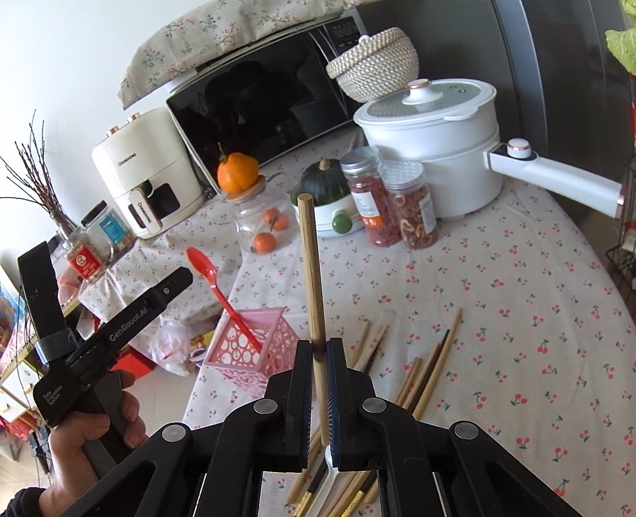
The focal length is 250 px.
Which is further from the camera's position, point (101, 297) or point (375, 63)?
point (101, 297)

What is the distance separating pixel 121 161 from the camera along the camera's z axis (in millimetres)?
544

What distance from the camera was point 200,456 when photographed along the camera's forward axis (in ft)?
0.207

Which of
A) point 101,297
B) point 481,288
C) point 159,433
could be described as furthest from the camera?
point 101,297

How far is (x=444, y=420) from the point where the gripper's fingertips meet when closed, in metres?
0.197

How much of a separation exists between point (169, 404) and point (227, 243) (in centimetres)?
56.6

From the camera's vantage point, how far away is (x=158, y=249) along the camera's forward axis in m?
0.669

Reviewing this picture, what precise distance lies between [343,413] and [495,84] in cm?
68.5

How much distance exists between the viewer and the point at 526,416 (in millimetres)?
199

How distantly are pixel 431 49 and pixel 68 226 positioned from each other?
119.3 centimetres

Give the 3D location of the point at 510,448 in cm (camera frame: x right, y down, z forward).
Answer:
(17.2, 16.2, 18.6)

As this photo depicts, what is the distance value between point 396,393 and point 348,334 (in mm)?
105

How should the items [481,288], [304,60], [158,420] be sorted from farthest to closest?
[158,420] > [304,60] > [481,288]

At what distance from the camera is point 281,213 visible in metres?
0.603

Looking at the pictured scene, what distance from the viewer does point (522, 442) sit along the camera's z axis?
0.183 metres

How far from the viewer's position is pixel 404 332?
335 mm

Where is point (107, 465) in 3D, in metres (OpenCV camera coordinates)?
(-0.151, 0.142, 0.132)

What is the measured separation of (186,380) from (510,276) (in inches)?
36.14

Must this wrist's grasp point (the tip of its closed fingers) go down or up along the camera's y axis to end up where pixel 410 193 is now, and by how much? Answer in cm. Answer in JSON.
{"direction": "up", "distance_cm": 13.2}

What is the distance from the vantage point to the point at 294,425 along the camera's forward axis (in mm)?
74

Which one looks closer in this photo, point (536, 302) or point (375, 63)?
point (536, 302)

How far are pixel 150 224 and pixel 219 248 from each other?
18.9 cm

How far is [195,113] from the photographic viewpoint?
1.666ft

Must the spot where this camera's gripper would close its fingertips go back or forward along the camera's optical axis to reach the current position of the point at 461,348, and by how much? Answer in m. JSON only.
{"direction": "forward", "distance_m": 0.157}

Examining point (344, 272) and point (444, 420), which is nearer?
point (444, 420)

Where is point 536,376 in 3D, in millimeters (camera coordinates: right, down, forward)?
(217, 109, 221)

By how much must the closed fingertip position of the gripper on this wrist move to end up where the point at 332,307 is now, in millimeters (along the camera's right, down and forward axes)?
(18, 19, 279)
